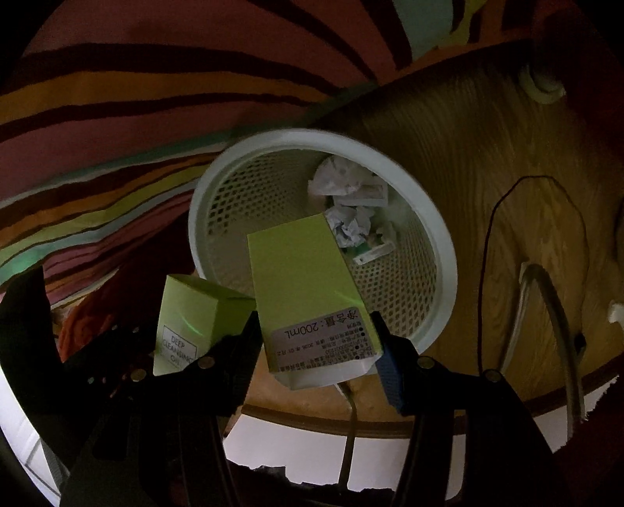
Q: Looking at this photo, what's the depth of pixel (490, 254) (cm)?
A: 34.5 cm.
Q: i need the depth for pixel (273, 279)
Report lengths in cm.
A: 12.3 cm.
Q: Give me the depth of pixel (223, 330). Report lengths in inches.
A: 5.7 in.
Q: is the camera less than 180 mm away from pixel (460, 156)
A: Nope.
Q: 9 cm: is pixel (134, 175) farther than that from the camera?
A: Yep.
